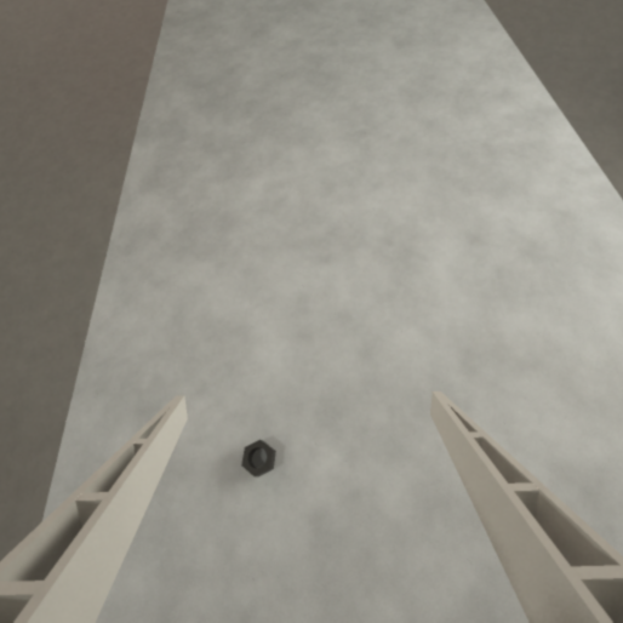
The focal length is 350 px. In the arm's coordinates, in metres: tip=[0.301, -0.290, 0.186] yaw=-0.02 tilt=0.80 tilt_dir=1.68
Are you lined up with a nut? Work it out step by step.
Nut: pixel (249, 458)
Going straight down, the gripper lands at: (338, 447)
Offset right in the picture ≈ -0.079 m
Offset up in the picture ≈ -0.008 m
Picture right, in the arm's axes = (cos(yaw), sin(yaw)) = (cos(-0.02), sin(-0.02)) = (1.000, -0.020)
Picture up, in the arm's axes = (-sin(yaw), cos(yaw)) = (0.020, 1.000)
Move = offset right × picture right + offset up × picture up = -0.079 × (1.000, -0.020) + (-0.008) × (0.020, 1.000) = (-0.079, -0.006) m
New position = tip + move = (0.301, -0.290) + (-0.079, -0.006) = (0.222, -0.296) m
Length of the move = √((-0.079)² + (-0.006)²) = 0.079 m
Lined up (within 0.02 m)? 0.079 ≥ 0.02, so no
